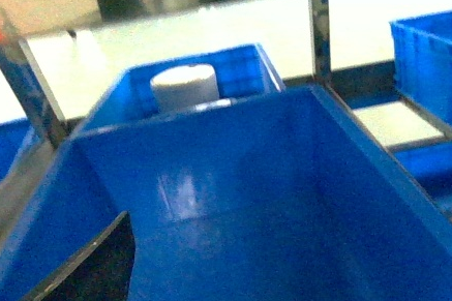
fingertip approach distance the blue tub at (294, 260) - 0.31 m.
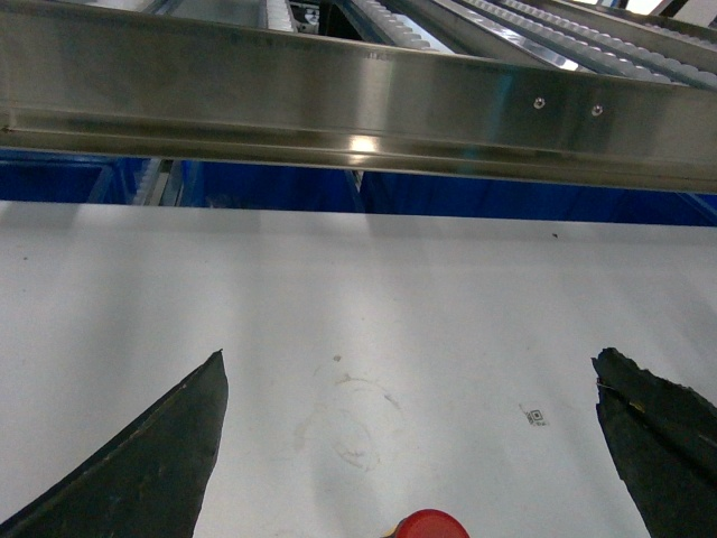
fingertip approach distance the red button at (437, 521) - 0.05 m.
